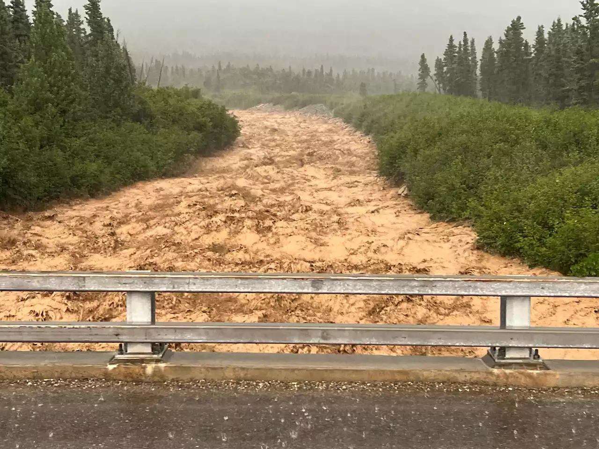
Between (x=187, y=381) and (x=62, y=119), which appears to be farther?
(x=62, y=119)

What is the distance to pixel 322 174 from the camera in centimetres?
2516

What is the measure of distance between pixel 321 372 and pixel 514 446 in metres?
1.44

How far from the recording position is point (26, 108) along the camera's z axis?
1992 cm

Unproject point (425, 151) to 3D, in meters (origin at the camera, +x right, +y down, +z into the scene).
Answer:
(4.44, -2.57, 18.55)

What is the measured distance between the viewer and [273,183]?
2261 cm

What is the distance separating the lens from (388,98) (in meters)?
51.1

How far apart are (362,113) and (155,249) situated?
117 feet

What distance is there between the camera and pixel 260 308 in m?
9.71

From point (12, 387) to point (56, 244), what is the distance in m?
10.7

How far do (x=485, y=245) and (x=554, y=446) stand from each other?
923 cm

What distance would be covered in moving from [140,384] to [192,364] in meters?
0.41

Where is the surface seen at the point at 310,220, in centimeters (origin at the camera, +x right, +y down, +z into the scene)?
(34, -14, 1617)

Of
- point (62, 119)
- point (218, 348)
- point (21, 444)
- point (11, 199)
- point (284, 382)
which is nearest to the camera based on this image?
point (21, 444)

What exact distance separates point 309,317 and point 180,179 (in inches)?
612

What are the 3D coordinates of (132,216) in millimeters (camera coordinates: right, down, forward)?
(-5295, -245, 16656)

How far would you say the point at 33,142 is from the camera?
18.0 meters

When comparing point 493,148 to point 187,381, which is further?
point 493,148

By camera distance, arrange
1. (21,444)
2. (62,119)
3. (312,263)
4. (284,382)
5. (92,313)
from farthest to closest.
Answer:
1. (62,119)
2. (312,263)
3. (92,313)
4. (284,382)
5. (21,444)

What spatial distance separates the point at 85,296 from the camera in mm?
10141

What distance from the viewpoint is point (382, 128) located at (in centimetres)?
3522

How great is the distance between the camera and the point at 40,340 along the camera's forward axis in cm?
403

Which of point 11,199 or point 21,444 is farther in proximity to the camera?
point 11,199
